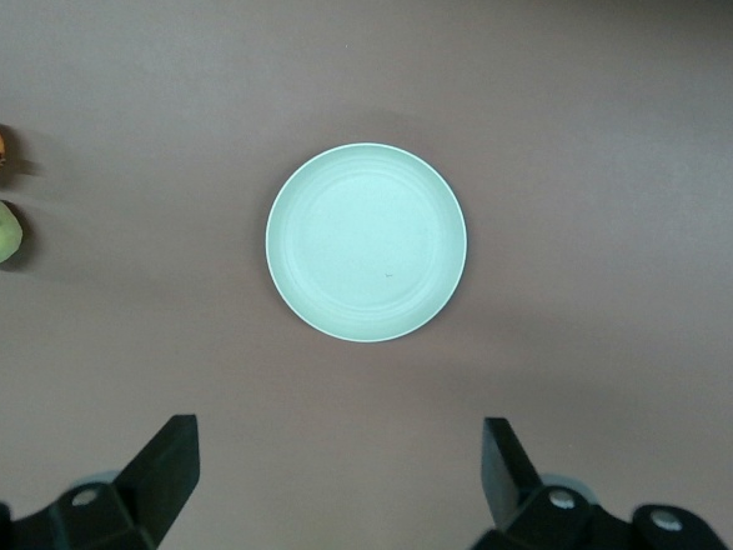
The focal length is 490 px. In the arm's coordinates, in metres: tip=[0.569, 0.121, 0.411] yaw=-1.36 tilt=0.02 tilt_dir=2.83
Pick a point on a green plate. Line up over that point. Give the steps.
Green plate: pixel (367, 241)
Spot straight below the gripper: (366, 258)
Gap right in the picture ~ 0.001 m
Gap up in the picture ~ 0.019 m
Picture right, in the arm's axes = (cos(yaw), sin(yaw)) = (cos(-1.36), sin(-1.36)) = (0.209, -0.978)
Picture up, in the arm's axes = (-sin(yaw), cos(yaw)) = (0.978, 0.209)
Move = gap right * picture right + gap up * picture up = 0.001 * (0.209, -0.978) + 0.019 * (0.978, 0.209) = (0.019, 0.003) m
New position = tip + move = (0.569, 0.121) + (0.019, 0.003) = (0.588, 0.124) m
Length of the move = sqrt(0.019**2 + 0.003**2) = 0.019 m
Lined up before the move (within 0.02 m)? 0.019 < 0.02, so yes
